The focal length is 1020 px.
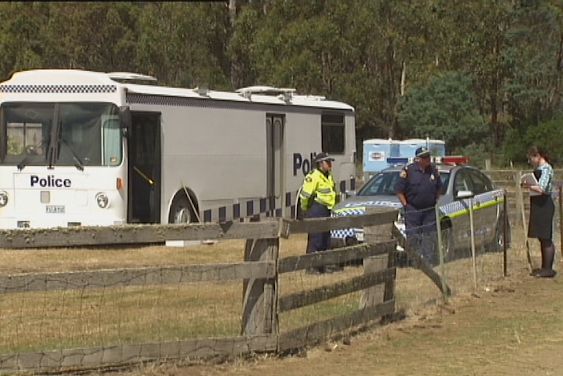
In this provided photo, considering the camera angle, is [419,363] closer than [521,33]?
Yes

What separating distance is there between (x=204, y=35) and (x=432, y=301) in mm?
42317

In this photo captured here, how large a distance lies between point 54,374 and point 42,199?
10582 millimetres

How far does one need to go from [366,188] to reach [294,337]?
8033mm

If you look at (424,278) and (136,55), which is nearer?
(424,278)

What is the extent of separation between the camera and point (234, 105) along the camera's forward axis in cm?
2075

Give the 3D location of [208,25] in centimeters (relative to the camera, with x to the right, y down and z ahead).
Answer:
(-377, -834, 5222)

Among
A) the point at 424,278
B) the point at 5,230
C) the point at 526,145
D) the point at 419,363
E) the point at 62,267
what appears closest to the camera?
the point at 5,230

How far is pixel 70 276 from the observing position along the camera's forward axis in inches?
285

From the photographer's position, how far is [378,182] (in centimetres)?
1638

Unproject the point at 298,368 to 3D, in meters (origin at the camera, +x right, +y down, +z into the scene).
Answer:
(0.13, 1.44, 8.16)

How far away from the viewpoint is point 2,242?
723 cm

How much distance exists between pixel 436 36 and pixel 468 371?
150 feet

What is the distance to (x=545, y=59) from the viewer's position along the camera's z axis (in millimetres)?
53438

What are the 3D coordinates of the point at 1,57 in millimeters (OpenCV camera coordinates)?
(-14878, -6909, 54156)

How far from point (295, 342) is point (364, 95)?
4409 cm

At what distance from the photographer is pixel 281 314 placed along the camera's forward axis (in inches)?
348

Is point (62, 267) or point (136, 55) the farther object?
point (136, 55)

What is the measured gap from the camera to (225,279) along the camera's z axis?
795 centimetres

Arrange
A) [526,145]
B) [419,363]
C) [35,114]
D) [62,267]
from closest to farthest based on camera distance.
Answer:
[419,363] < [62,267] < [35,114] < [526,145]

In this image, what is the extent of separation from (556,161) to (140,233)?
40.8 m

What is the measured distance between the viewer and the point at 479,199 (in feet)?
50.5

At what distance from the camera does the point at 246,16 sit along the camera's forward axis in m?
51.6
